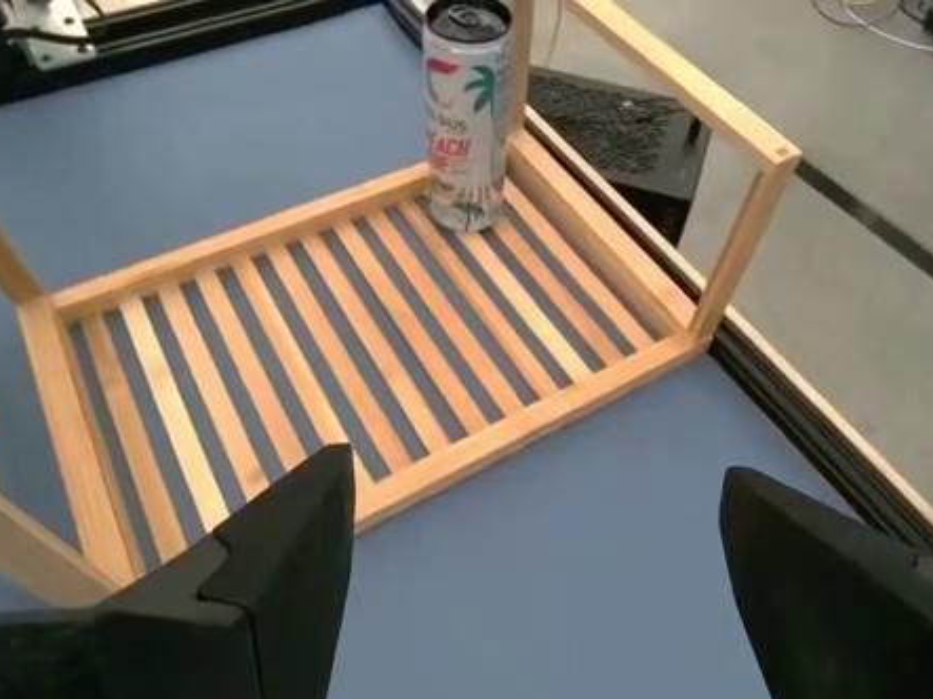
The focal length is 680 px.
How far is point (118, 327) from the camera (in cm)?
46.4
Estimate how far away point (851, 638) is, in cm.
7.6
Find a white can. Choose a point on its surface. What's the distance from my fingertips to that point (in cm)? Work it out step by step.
Where the fingertips would meet: pixel (561, 497), depth ≈ 10.9 cm
White can: pixel (466, 34), depth ≈ 40.9 cm
Ahead = object depth - fingertip depth = 40.9 - 10.9 = 30.0 cm
Right of the fingertips ≈ -2.8 cm
Down from the fingertips ≈ -22.8 cm
Straight-line distance = √(ahead² + right² + down²) = √(30.0² + (-2.8)² + (-22.8)²) = 37.8 cm
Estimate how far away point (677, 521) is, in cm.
40.7
